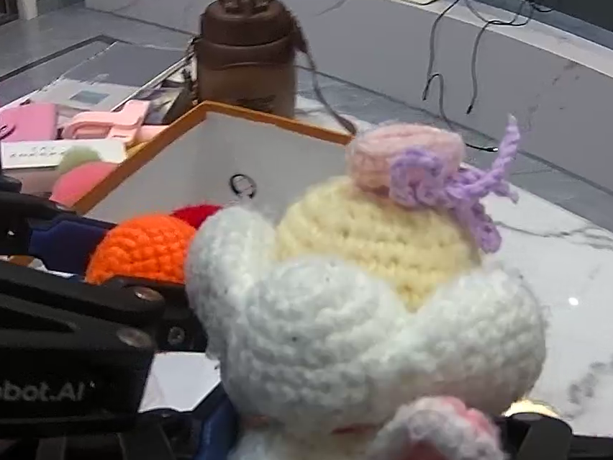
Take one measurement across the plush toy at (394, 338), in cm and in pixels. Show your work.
True size ≈ 6.1 cm
Endpoints: (220, 361), (543, 319)
Apparent size = √((543 − 220)² + (361 − 319)²) = 326 px
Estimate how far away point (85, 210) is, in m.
0.292
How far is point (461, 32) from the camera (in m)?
1.312
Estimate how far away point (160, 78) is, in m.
0.645
